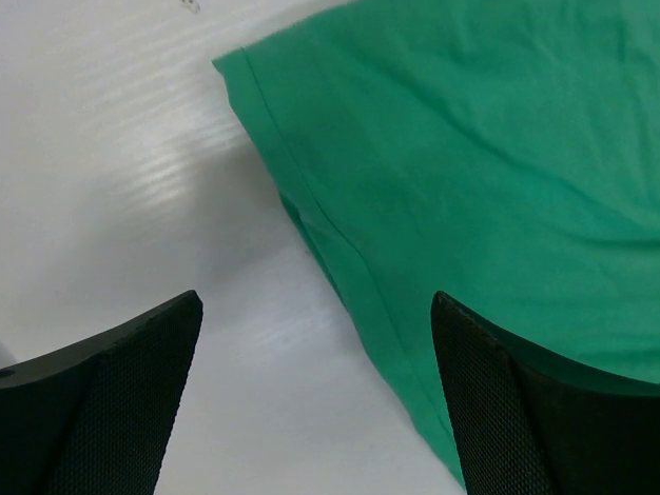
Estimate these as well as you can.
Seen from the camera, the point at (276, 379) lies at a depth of 22.2 centimeters.
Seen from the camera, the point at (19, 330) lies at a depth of 19.5 centimeters.
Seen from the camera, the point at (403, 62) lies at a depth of 18.1 centimeters.
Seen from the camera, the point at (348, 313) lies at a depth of 21.4 centimeters.
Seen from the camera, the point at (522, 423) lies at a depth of 7.8 centimeters.
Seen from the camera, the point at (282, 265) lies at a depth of 20.4 centimeters.
